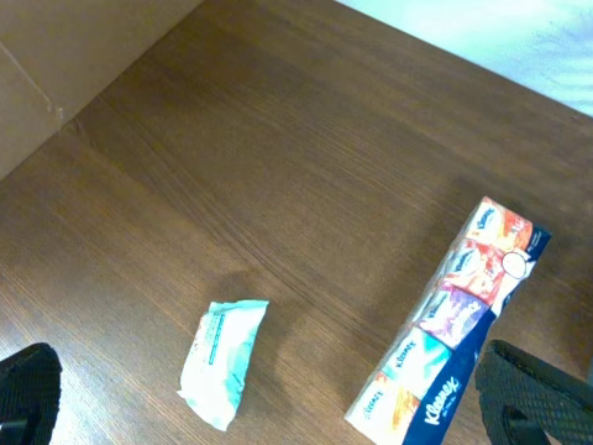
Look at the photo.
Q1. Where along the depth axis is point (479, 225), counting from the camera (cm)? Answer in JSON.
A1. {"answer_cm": 41.1}

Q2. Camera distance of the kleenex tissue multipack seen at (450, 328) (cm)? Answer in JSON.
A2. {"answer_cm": 37.1}

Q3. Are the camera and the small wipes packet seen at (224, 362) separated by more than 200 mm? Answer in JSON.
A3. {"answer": true}

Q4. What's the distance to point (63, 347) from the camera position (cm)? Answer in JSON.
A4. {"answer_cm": 43.6}

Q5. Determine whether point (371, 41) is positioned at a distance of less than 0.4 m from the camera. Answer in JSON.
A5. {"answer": false}

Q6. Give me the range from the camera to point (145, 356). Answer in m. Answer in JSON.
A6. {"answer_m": 0.430}

